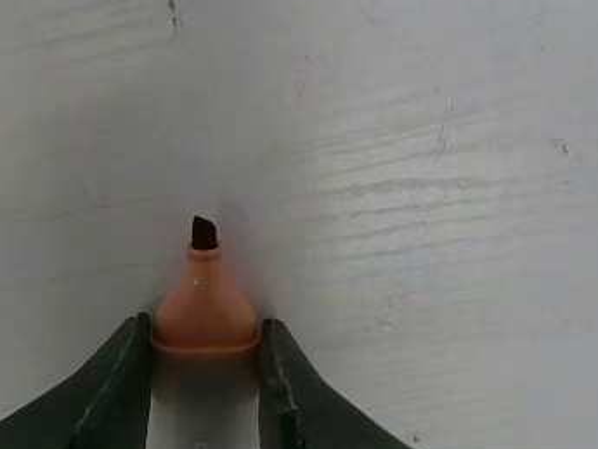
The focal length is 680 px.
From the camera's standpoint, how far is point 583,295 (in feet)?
0.51

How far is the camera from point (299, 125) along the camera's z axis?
13.3cm

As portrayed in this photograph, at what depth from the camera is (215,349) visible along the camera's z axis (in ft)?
0.47

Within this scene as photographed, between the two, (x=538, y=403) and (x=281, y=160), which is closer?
(x=281, y=160)

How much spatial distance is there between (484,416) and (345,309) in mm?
46

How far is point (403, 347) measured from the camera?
15.4 centimetres

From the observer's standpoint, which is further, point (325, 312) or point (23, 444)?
point (325, 312)

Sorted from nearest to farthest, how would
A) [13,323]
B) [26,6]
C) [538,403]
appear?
[26,6] → [13,323] → [538,403]

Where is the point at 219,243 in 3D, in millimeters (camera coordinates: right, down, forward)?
(-17, 4, 140)

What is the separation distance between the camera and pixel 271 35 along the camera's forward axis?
0.416 feet

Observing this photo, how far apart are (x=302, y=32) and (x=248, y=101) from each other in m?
0.02

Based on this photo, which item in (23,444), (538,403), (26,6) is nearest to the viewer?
(23,444)

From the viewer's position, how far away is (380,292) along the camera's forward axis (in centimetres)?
14.8

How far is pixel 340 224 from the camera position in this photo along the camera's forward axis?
142mm

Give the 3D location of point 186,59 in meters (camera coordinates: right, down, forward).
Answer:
(-0.021, -0.031, 0.127)

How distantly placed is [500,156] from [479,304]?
0.03m

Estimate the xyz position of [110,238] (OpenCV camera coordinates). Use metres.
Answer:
(-0.039, 0.003, 0.137)

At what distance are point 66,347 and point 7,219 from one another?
32 millimetres

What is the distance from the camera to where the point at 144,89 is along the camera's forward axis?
127mm

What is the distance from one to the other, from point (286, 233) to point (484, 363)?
56 millimetres

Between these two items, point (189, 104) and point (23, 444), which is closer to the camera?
point (23, 444)

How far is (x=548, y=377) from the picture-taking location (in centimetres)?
16.1

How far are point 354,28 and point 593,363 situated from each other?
95 millimetres
